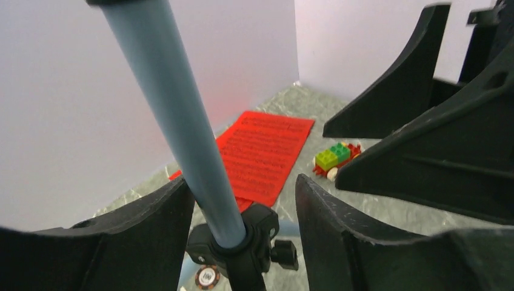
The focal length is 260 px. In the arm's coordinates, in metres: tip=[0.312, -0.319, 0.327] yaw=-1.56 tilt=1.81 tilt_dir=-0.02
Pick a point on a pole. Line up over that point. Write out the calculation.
Pole: at (140, 18)
Where the gripper would land: (255, 218)
Error right in the picture ≈ -0.014 m
Error up in the picture ≈ -0.025 m (measured in the arm's xy plane; from this camera angle, the point appears above the landing spot)
Picture right, in the arm's axes = (cos(yaw), sin(yaw)) = (cos(-1.56), sin(-1.56)) = (0.011, -1.000)
Picture up, in the arm's axes = (-sin(yaw), cos(yaw)) = (1.000, 0.011)
Move = error right · picture right + error up · picture up = -0.014 · (0.011, -1.000) + (-0.025) · (1.000, 0.011) = (-0.025, 0.014) m
Target = tip + move = (0.312, -0.319) + (-0.025, 0.014) = (0.287, -0.305) m
Length of the move = √((-0.025)² + 0.014²) = 0.029 m
Lined up before the move (within 0.02 m)? 0.029 ≥ 0.02, so no
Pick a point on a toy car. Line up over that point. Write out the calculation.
Toy car: at (331, 159)
Where the gripper would land: (255, 218)
Error right in the picture ≈ 0.114 m
Error up in the picture ≈ 0.287 m
Picture right, in the arm's axes = (cos(yaw), sin(yaw)) = (cos(-1.56), sin(-1.56)) = (0.011, -1.000)
Picture up, in the arm's axes = (-sin(yaw), cos(yaw)) = (1.000, 0.011)
Move = error right · picture right + error up · picture up = 0.114 · (0.011, -1.000) + 0.287 · (1.000, 0.011) = (0.288, -0.111) m
Target = tip + move = (0.312, -0.319) + (0.288, -0.111) = (0.600, -0.430) m
Length of the move = √(0.288² + (-0.111)²) = 0.309 m
Lined up before the move (within 0.02 m)? 0.309 ≥ 0.02, so no
